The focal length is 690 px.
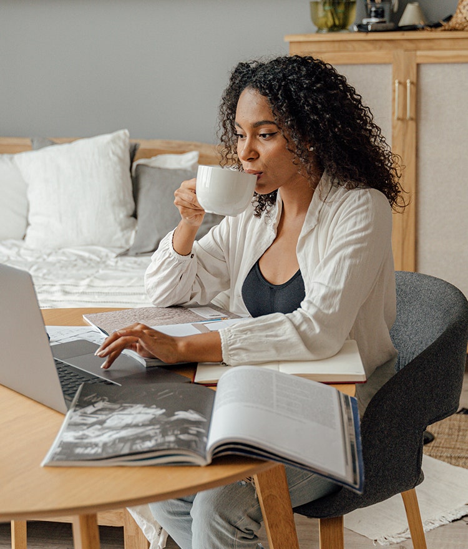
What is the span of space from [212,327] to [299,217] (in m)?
0.39

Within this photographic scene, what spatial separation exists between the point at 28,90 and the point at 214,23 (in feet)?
3.21

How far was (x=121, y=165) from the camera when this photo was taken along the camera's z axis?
9.78 feet

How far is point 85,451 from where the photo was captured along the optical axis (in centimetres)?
81

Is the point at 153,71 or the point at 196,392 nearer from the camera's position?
the point at 196,392

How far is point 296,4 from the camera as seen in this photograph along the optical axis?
3168mm

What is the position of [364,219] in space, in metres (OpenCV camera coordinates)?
(0.25, -0.10, 1.30)

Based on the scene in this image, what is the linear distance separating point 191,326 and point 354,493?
15.9 inches

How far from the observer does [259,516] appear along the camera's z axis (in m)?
1.21

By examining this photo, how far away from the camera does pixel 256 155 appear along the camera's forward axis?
54.7 inches

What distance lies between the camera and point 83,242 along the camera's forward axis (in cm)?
294

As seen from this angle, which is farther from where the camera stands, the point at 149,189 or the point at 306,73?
the point at 149,189

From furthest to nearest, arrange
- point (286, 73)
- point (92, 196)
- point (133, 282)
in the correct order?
point (92, 196) → point (133, 282) → point (286, 73)

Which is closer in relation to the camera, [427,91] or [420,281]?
[420,281]

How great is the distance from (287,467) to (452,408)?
1.10 feet

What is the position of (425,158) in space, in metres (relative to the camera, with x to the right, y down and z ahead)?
(0.79, -0.48, 2.84)

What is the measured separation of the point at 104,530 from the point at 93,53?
7.60 ft

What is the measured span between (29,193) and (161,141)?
2.25 feet

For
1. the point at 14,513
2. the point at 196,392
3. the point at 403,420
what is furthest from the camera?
the point at 403,420

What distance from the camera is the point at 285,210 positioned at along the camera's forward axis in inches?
60.8

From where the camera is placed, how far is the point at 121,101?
336 centimetres

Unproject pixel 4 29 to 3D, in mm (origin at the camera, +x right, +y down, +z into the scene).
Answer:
(-1123, -1203, 3359)

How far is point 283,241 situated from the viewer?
1.50m
